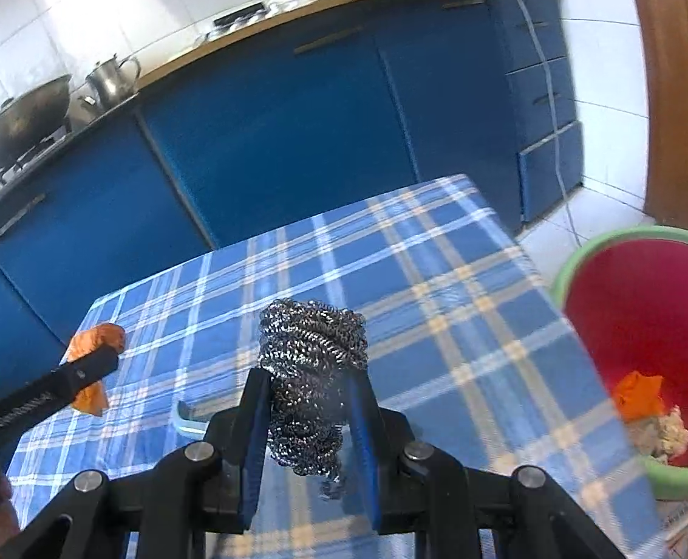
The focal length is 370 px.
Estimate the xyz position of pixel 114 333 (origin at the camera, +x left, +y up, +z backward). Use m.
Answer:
(0.150, -0.036, -0.210)

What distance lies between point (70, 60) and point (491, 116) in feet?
3.88

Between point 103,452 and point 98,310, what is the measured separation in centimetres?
29.0

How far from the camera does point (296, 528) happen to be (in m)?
0.17

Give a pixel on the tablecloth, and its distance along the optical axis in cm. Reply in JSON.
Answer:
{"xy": [435, 308], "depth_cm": 27.1}

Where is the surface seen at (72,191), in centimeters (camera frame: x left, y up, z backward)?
(45.7, 15.5, -49.9)

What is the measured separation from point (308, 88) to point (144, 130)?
0.30 m

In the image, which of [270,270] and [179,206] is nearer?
[270,270]

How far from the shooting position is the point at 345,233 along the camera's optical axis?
1.293 ft

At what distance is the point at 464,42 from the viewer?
0.72 m

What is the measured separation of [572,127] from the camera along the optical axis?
1.03m

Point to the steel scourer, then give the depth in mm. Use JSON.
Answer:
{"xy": [311, 369], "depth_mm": 119}

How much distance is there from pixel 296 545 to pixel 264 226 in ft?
2.00

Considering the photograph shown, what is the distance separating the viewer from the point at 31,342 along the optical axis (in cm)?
54.9

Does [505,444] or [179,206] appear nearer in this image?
[505,444]

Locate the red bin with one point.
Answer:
[678, 321]

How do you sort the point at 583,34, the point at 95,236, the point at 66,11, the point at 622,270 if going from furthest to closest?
the point at 583,34 > the point at 66,11 > the point at 95,236 > the point at 622,270

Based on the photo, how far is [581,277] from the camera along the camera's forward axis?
27.8cm

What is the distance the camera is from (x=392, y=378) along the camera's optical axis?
237mm

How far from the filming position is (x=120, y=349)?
212mm
